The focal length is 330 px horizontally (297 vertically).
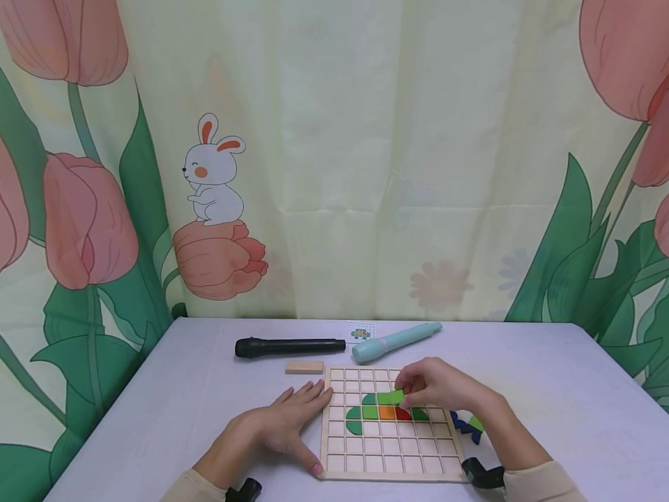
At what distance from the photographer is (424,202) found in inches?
26.76

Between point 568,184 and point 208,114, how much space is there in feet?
2.338

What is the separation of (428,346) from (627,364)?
406mm

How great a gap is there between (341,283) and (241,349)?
0.276 m

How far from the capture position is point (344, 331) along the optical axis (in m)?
0.776

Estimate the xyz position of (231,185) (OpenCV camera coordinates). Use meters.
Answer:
(-0.216, -0.152, 0.681)

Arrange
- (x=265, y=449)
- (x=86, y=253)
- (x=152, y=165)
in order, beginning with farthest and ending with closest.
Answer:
1. (x=152, y=165)
2. (x=86, y=253)
3. (x=265, y=449)

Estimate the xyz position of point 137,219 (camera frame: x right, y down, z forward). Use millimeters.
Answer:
(-432, -76, 709)

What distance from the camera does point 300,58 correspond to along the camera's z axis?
0.539 metres

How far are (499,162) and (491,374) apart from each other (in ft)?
1.523

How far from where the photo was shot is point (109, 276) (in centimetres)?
63.5

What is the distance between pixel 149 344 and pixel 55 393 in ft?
0.718

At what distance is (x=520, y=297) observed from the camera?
0.784m

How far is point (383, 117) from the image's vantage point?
0.589 metres

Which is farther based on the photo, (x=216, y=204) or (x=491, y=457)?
(x=216, y=204)

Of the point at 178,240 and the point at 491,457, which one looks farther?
the point at 178,240

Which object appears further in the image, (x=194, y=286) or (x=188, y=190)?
(x=194, y=286)

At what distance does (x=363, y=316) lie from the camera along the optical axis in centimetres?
84.6

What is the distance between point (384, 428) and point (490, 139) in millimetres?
607

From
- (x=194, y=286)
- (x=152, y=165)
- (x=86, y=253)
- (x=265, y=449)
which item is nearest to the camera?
(x=265, y=449)

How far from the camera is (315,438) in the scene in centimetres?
53.6

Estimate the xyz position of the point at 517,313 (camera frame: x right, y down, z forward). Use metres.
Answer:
(0.453, 0.171, 0.809)

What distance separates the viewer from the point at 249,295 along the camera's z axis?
826 millimetres
